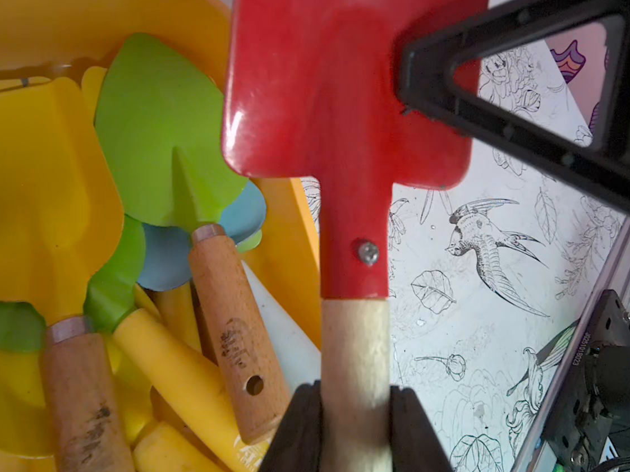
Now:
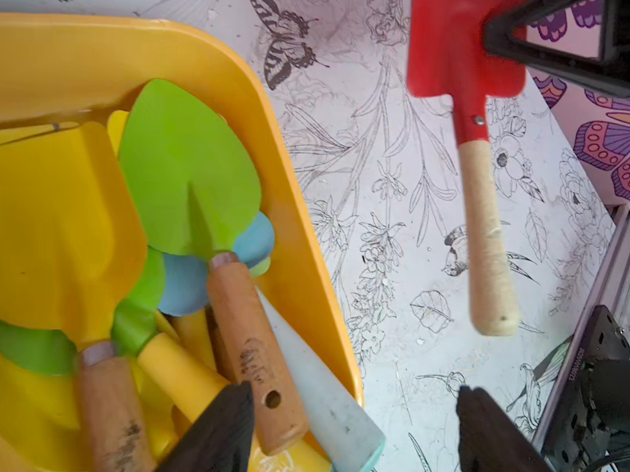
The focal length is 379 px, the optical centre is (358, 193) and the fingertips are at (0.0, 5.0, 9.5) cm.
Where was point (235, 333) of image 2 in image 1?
[217, 312]
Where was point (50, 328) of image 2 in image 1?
[16, 300]
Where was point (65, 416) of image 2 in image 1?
[32, 396]
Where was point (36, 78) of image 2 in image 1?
out of view
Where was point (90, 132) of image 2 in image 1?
[62, 89]
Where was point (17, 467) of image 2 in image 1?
out of view
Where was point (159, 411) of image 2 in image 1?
[136, 392]
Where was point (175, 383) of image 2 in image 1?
[154, 363]
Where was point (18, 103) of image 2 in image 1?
out of view
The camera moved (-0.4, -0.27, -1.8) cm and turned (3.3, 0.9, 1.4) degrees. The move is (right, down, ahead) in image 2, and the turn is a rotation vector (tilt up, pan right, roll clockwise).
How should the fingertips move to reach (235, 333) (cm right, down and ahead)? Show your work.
Same point in image 1: (217, 312)
Lens distortion: small
Corrected for the turn = (217, 312) rotated by (-3.3, -0.9, -1.4) degrees = (211, 341)
Parallax in x = 211 - 235 = -24 px
Pixels from centre = 211 - 358 = -147 px
Depth = (focal length × move right - pixels from centre × move ahead) / parallax = (379 × (-0.4) - (-147) × (-1.8)) / (-24) = (-151.6 - 264.6) / (-24) = -416.2 / (-24) = 17.3 cm
Right of the camera ≈ -5.6 cm
Down from the camera ≈ 6.0 cm
Offset = (right, down, depth) - fingertips = (-5.6, 6.0, 17.3) - (0.0, 5.0, 9.5) = (-5.6, 1.0, 7.8) cm
Would the fingertips close on that exact spot? no
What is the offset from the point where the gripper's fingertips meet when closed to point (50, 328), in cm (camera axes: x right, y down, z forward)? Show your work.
Same point in image 1: (16, 300)
Lens distortion: small
Corrected for the turn = (16, 300) rotated by (-3.3, -0.9, -1.4) degrees = (1, 335)
Parallax in x = 1 - 50 = -49 px
Pixels from centre = 1 - 358 = -357 px
Depth = (focal length × move right - pixels from centre × move ahead) / parallax = (379 × (-0.4) - (-357) × (-1.8)) / (-49) = (-151.6 - 642.6) / (-49) = -794.2 / (-49) = 16.2 cm
Right of the camera ≈ -13.2 cm
Down from the camera ≈ 5.4 cm
Offset = (right, down, depth) - fingertips = (-13.2, 5.4, 16.2) - (0.0, 5.0, 9.5) = (-13.2, 0.4, 6.7) cm
Would the fingertips close on that exact spot? no
